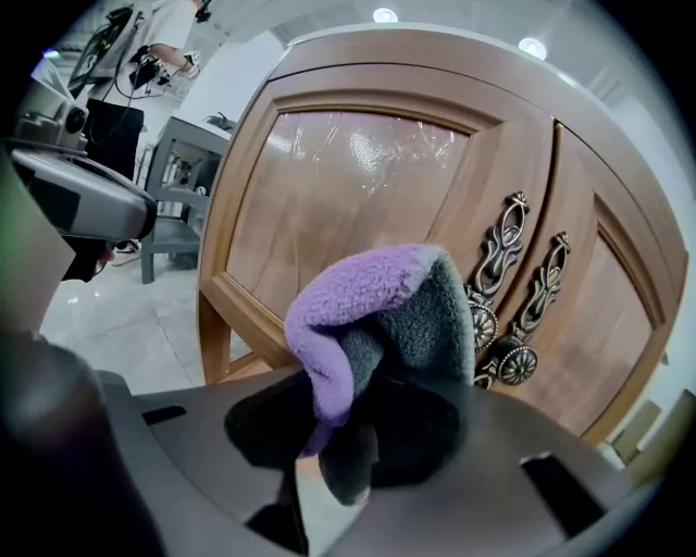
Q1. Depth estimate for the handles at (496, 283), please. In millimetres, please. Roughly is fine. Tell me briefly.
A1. Somewhere near 64 mm.

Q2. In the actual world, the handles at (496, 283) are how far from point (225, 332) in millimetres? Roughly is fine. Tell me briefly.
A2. Approximately 360 mm.

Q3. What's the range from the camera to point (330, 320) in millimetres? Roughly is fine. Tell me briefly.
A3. About 64 mm.

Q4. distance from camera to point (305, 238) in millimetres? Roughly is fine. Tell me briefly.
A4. Close to 114 mm.

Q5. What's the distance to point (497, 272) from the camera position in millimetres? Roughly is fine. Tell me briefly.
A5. Approximately 63 mm.

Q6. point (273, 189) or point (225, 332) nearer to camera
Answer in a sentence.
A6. Point (273, 189) is closer to the camera.

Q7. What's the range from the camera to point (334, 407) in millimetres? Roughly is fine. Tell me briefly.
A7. 67 mm.

